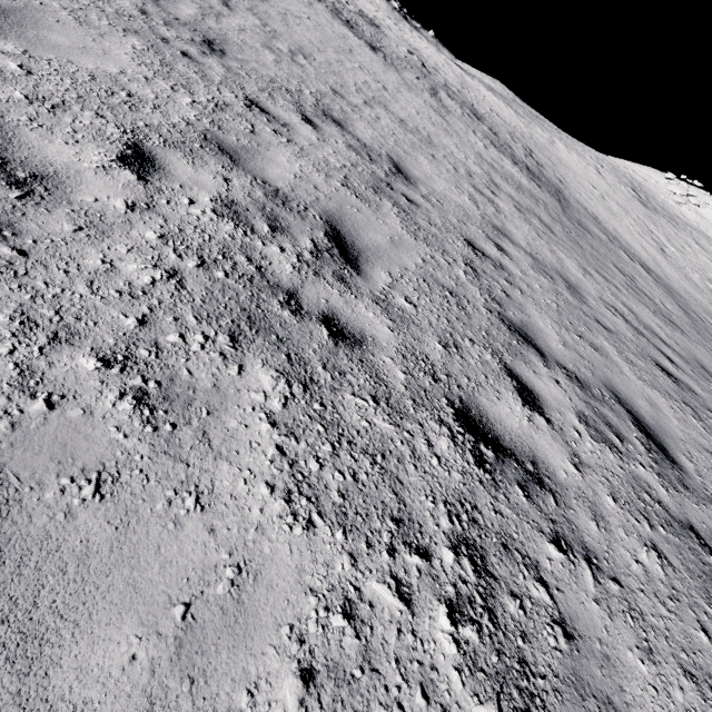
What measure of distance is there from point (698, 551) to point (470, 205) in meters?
6.88

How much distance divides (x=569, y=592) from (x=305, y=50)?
12.9 meters

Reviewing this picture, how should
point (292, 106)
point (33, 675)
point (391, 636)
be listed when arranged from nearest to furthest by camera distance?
point (33, 675)
point (391, 636)
point (292, 106)

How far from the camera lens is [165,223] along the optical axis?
270 centimetres

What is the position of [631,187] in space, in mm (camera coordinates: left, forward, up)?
(-24013, 31047, 14699)

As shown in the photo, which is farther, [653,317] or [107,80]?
[653,317]

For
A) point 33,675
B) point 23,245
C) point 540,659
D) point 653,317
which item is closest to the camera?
point 33,675

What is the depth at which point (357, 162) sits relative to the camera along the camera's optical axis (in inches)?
235

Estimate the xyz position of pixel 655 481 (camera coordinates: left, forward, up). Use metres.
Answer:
(-2.94, 3.50, -1.23)

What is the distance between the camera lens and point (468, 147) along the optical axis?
12156 mm

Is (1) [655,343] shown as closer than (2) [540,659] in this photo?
No

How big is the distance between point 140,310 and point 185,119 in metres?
3.22

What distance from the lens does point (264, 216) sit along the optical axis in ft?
11.3

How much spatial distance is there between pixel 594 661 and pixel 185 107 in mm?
6141

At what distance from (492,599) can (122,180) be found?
12.5 ft

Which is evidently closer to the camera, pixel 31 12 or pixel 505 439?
pixel 505 439

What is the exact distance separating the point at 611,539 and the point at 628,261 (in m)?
14.3

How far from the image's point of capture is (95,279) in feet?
6.75

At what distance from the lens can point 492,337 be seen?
156 inches

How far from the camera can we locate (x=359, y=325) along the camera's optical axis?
297 centimetres

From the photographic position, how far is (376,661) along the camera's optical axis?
4.71ft

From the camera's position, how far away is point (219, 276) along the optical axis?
8.46ft

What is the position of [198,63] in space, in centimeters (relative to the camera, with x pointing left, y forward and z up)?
(246, 555, 456)
